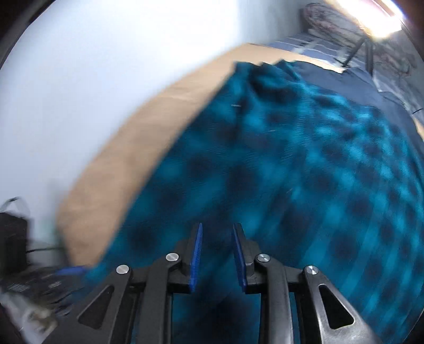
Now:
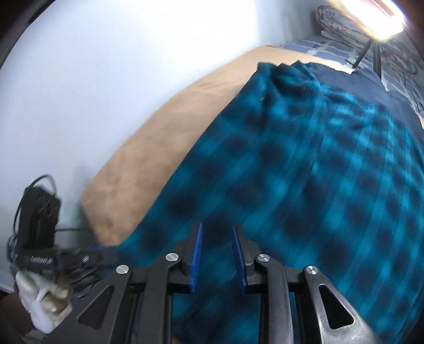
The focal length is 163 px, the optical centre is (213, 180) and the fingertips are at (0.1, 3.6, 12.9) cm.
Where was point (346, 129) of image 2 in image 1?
[336, 138]
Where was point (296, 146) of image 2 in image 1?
[275, 165]
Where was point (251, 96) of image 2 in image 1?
[224, 102]
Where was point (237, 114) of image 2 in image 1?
[205, 125]
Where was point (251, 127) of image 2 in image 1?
[221, 141]
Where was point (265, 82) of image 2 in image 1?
[241, 85]
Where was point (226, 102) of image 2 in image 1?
[196, 109]
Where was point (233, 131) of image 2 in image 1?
[201, 147]
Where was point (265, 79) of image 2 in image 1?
[242, 81]
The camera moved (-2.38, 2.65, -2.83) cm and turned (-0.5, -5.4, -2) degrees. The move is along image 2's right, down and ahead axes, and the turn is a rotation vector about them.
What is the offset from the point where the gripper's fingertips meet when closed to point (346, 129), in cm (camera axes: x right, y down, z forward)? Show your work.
Match in image 1: (336, 138)
Lens distortion: too large to triangulate
Depth by eye ≈ 16.3 cm
Right of the camera ≈ 18.8 cm
Down from the camera ≈ -7.2 cm
From the fingertips = (right, down, depth) − fingertips = (18.8, -7.2, 16.3) − (0.1, 3.6, 12.9) = (18.7, -10.8, 3.4) cm
Between the fingers? no
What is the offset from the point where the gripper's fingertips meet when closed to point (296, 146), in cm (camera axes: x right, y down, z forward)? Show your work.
Match in image 1: (275, 165)
Lens distortion: too large to triangulate
Depth by eye ≈ 18.1 cm
Right of the camera ≈ 10.4 cm
Down from the camera ≈ -4.2 cm
From the fingertips = (right, down, depth) − fingertips = (10.4, -4.2, 18.1) − (0.1, 3.6, 12.9) = (10.3, -7.8, 5.2) cm
Between the fingers? no
